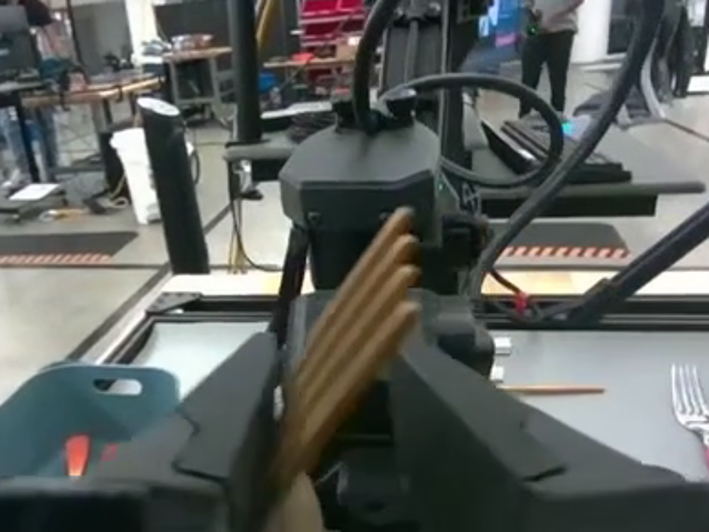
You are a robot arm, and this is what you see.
The camera is separated from point (157, 268) by 307 cm.
Out of point (381, 168) and point (168, 88), the one further from the camera is point (168, 88).
From where the picture was taken, point (569, 197) is about 98 cm away.
